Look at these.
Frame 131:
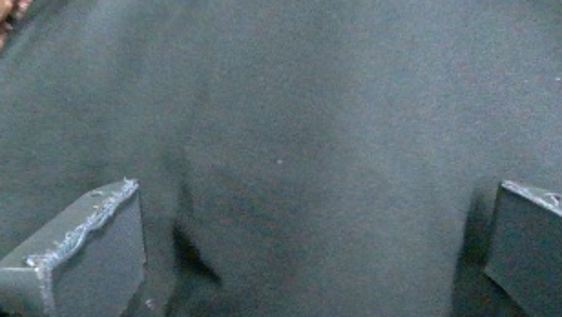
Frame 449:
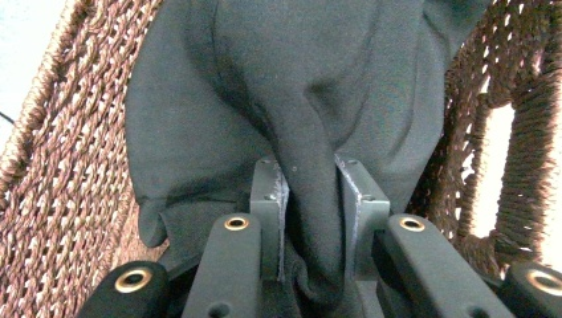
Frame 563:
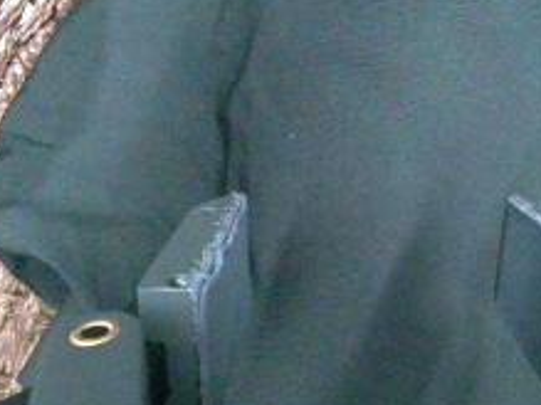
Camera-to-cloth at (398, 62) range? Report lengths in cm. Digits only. 12.7
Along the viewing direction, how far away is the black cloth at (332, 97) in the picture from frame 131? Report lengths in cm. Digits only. 10.7
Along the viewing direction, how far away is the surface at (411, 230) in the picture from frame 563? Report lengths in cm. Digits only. 12.9
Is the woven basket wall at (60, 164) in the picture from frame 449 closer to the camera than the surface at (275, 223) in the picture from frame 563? nope
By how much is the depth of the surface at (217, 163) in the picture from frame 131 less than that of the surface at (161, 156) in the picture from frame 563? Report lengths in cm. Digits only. 6.0
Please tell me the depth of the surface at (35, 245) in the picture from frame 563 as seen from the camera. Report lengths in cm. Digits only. 15.5
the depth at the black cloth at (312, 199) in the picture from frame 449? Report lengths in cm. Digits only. 8.2
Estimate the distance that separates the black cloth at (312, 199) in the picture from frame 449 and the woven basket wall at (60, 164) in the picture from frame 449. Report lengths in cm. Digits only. 18.1
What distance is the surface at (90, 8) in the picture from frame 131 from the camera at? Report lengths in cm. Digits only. 11.6
